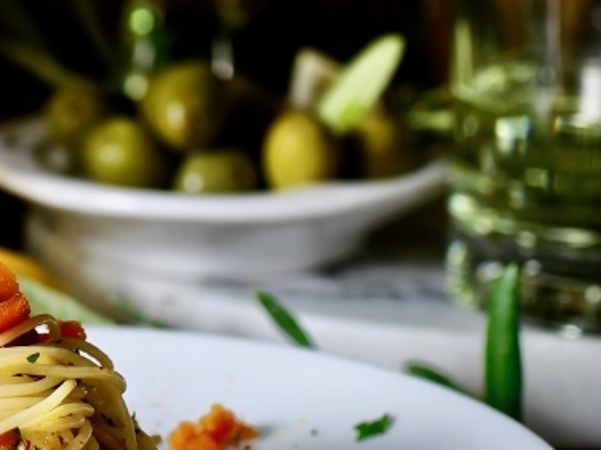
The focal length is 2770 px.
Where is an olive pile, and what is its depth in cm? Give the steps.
Location: (235, 128)
Opposite edges: (50, 139), (394, 118)
Apparent size = sqrt((394 - 50)^2 + (139 - 118)^2) = 345 px
Real size: about 11.4 cm
Distance from the camera = focal length * real size / apparent size = 2770 * 11.4 / 345 = 91.5 cm
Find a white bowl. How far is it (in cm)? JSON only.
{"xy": [189, 219], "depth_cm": 87.1}
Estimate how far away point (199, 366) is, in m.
0.758
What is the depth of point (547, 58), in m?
0.869
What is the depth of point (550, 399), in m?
0.816
